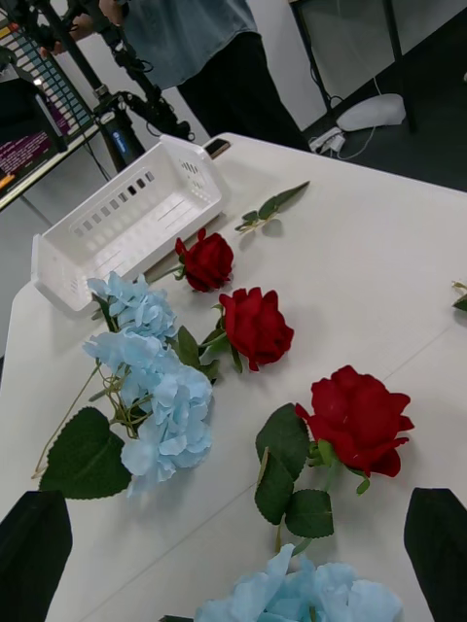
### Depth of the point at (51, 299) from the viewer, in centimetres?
64

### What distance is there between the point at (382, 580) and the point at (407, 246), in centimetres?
33

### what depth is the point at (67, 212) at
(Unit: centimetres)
221

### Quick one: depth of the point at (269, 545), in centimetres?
30

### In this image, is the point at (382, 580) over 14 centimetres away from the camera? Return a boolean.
True

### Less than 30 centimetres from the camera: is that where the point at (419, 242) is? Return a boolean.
False

